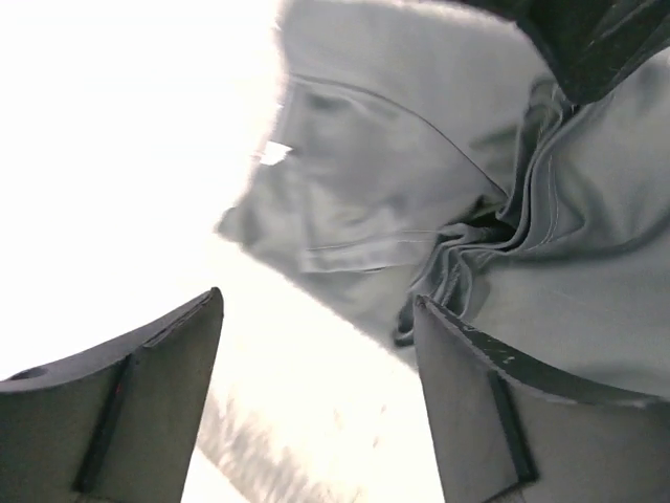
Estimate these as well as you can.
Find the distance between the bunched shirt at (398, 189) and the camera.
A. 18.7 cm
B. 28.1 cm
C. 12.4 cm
B. 28.1 cm
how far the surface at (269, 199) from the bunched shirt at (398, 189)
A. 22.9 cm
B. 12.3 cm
B. 12.3 cm
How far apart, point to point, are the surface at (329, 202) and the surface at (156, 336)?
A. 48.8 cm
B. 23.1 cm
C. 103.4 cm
B. 23.1 cm
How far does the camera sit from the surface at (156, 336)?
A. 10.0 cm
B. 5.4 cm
A. 10.0 cm
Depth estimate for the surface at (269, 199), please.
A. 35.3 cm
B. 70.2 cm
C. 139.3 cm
A. 35.3 cm
